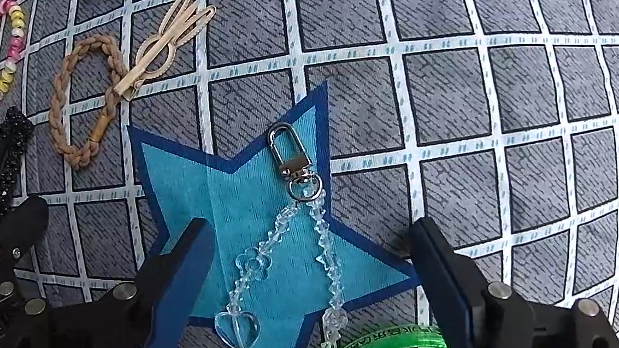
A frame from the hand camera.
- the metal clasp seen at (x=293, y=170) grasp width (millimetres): 13
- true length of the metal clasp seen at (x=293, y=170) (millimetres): 32
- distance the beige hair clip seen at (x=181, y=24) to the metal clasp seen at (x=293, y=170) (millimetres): 79
